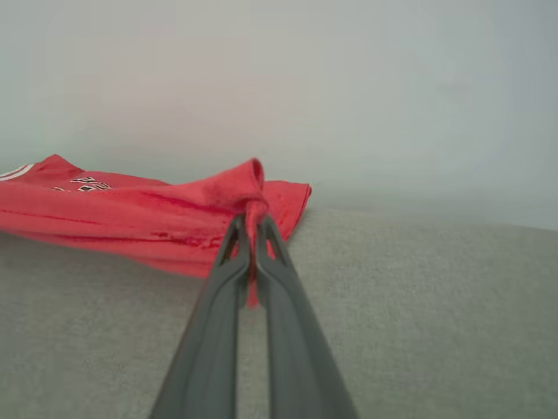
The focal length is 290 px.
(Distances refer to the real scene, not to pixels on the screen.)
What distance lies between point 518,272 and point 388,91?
238mm

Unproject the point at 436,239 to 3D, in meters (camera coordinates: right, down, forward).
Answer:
(0.151, 0.029, 0.288)

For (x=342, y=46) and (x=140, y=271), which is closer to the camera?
(x=140, y=271)

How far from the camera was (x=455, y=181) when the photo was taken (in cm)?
44.6

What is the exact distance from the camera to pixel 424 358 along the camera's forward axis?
19.7 cm

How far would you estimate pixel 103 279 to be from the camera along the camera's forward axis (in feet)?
0.759

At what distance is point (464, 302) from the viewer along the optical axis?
0.232 m

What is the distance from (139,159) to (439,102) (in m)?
0.451

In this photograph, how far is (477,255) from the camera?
0.895 ft

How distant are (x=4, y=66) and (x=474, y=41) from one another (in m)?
0.621

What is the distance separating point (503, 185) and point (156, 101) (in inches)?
20.70

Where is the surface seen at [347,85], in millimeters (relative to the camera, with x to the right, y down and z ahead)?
(86, -156, 363)

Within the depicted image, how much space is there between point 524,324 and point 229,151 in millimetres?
381

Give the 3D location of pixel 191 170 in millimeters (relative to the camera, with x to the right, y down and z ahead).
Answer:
(-148, -67, 466)

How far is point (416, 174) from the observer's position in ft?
1.459

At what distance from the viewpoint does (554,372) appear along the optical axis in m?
0.195

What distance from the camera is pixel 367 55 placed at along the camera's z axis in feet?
1.109

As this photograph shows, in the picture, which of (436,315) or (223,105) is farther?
(223,105)

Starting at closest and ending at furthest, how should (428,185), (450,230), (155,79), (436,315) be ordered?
1. (436,315)
2. (450,230)
3. (155,79)
4. (428,185)

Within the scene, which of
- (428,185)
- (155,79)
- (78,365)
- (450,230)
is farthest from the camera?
(428,185)

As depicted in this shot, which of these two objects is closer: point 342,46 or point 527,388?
point 527,388

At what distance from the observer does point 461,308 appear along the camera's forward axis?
0.228 meters

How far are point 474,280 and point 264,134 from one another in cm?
30.0
